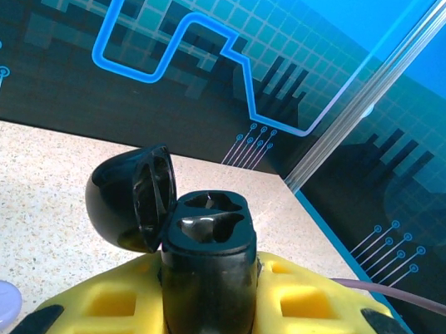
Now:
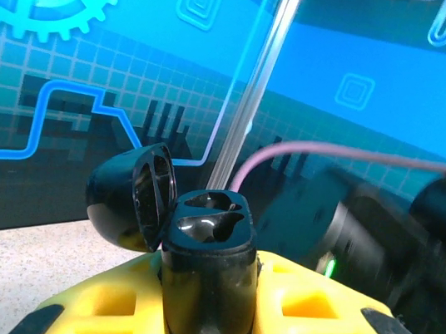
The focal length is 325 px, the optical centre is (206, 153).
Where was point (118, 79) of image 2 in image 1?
[254, 26]
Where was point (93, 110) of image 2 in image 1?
[221, 52]
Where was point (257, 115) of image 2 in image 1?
[382, 100]
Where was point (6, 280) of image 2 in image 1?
hidden
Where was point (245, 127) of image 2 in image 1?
[363, 110]
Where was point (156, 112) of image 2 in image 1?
[279, 70]
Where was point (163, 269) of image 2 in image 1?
on the gripper
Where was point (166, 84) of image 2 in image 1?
[298, 42]
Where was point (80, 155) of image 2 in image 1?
[196, 94]
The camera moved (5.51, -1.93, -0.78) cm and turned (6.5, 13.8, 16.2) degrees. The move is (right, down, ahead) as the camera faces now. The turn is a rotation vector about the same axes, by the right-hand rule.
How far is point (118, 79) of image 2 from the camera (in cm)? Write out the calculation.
Same point in image 1: (254, 26)
Lens distortion: small
Corrected for the turn = (254, 26) rotated by (-6.5, -13.8, -16.2) degrees = (145, 69)
Disparity in x = 145 - 118 = 27 px
Pixels from centre = 145 - 206 = -61 px
Depth = (focal length * move right - pixels from centre * move ahead) / disparity = (325 * 5.51 - (-61) * (-0.78)) / 27 = (1790.75 - 47.58) / 27 = 1743.17 / 27 = 64.6 cm
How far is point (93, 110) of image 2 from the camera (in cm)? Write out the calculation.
Same point in image 1: (221, 52)
Lens distortion: small
Corrected for the turn = (221, 52) rotated by (-6.5, -13.8, -16.2) degrees = (120, 100)
Disparity in x = 120 - 93 = 27 px
Pixels from centre = 120 - 206 = -86 px
Depth = (focal length * move right - pixels from centre * move ahead) / disparity = (325 * 5.51 - (-86) * (-0.78)) / 27 = (1790.75 - 67.08) / 27 = 1723.67 / 27 = 63.8 cm
